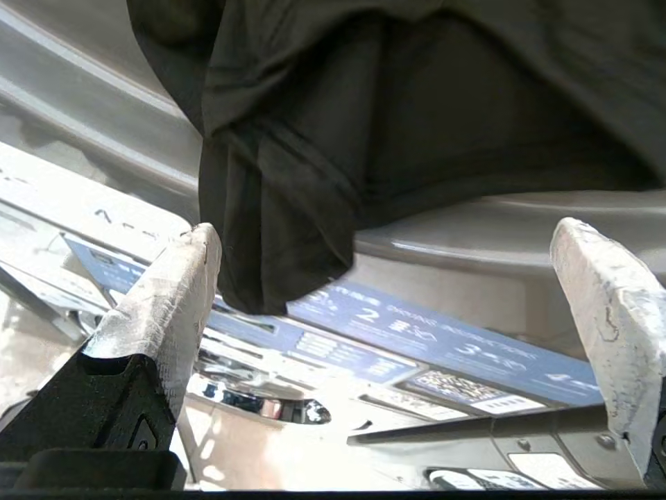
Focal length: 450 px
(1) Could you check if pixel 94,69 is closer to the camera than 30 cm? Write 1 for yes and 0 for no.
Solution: 1
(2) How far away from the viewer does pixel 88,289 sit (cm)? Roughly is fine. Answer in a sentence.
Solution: I'd estimate 46 cm.
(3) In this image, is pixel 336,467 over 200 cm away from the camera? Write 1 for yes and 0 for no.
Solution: 0
